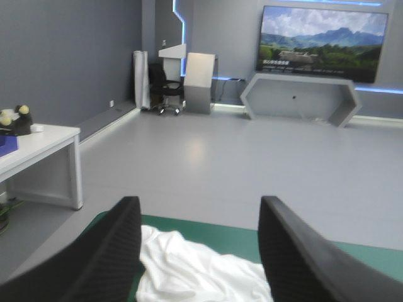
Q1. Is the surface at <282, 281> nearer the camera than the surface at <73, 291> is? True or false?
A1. false

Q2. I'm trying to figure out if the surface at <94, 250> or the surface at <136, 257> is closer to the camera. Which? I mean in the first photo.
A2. the surface at <94, 250>

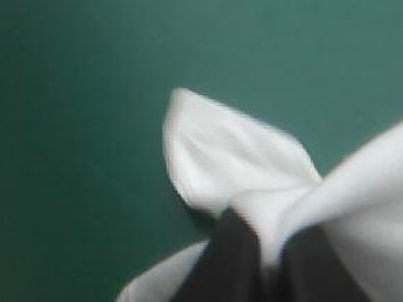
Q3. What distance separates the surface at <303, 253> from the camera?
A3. about 9.8 centimetres

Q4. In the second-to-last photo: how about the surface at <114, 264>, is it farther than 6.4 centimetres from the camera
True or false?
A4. true

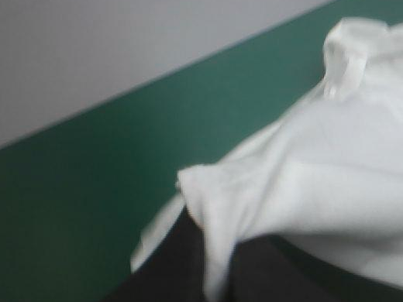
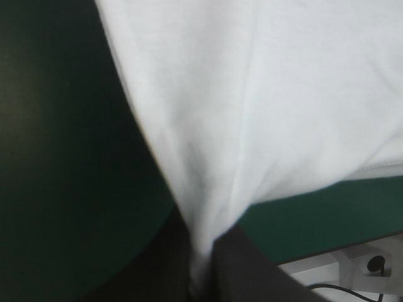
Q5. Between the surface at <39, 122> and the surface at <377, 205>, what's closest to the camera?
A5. the surface at <39, 122>

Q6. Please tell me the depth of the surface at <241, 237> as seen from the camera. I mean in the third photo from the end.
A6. about 10.5 centimetres

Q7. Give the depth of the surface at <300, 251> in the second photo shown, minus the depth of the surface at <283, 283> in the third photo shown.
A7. 2.7 centimetres

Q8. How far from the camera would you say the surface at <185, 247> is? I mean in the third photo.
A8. about 8.6 centimetres

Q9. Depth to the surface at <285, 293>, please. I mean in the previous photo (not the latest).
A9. about 6.9 centimetres

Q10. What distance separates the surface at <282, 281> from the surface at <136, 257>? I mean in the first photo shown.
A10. about 5.1 centimetres

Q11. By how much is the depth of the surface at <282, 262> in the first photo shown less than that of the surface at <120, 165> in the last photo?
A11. 6.3 centimetres

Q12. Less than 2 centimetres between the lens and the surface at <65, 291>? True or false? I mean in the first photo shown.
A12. false

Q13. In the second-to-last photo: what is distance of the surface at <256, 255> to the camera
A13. about 8.3 centimetres

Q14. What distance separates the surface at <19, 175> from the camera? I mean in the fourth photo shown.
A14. about 14.8 centimetres

